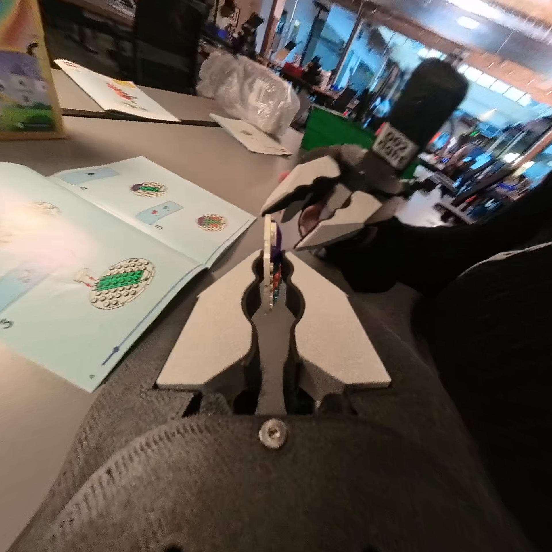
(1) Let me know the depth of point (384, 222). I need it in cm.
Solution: 20.1 cm
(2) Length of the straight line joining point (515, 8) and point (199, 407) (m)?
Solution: 6.346 m
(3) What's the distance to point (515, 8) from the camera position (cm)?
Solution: 343.8 cm
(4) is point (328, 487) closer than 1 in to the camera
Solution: No
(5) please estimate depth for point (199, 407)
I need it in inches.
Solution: 2.4 in
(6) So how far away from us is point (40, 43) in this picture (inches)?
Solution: 8.4 in
